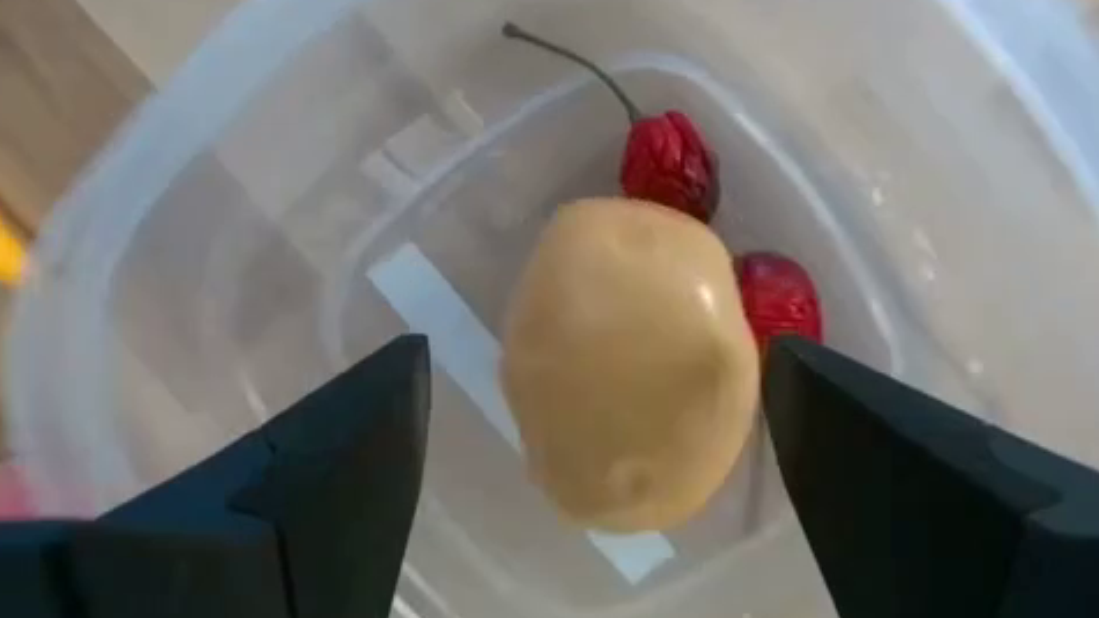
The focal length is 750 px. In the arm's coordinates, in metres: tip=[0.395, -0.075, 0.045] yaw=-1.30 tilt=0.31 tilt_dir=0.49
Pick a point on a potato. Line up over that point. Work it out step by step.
Potato: pixel (630, 362)
Going straight down, the gripper lands at: (602, 365)
Error right in the picture ≈ 0.004 m
Error up in the picture ≈ 0.002 m
Picture right, in the arm's axes = (cos(yaw), sin(yaw)) = (cos(-1.30), sin(-1.30)) = (0.267, -0.964)
Picture up, in the arm's axes = (-sin(yaw), cos(yaw)) = (0.964, 0.267)
Move = error right × picture right + error up × picture up = 0.004 × (0.267, -0.964) + 0.002 × (0.964, 0.267) = (0.003, -0.003) m
Target = tip + move = (0.395, -0.075) + (0.003, -0.003) = (0.398, -0.078) m
Distance to move = √(0.003² + (-0.003)²) = 0.004 m
Already lined up (within 0.02 m)? 0.004 < 0.02, so yes
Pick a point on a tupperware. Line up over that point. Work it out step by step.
Tupperware: pixel (197, 165)
Going straight down, the gripper lands at: (602, 365)
Error right in the picture ≈ -0.086 m
Error up in the picture ≈ 0.031 m
Picture right, in the arm's axes = (cos(yaw), sin(yaw)) = (cos(-1.30), sin(-1.30)) = (0.267, -0.964)
Picture up, in the arm's axes = (-sin(yaw), cos(yaw)) = (0.964, 0.267)
Move = error right × picture right + error up × picture up = -0.086 × (0.267, -0.964) + 0.031 × (0.964, 0.267) = (0.007, 0.091) m
Target = tip + move = (0.395, -0.075) + (0.007, 0.091) = (0.402, 0.016) m
Distance to move = √(0.007² + 0.091²) = 0.091 m
Already lined up (within 0.02 m)? 0.091 ≥ 0.02, so no
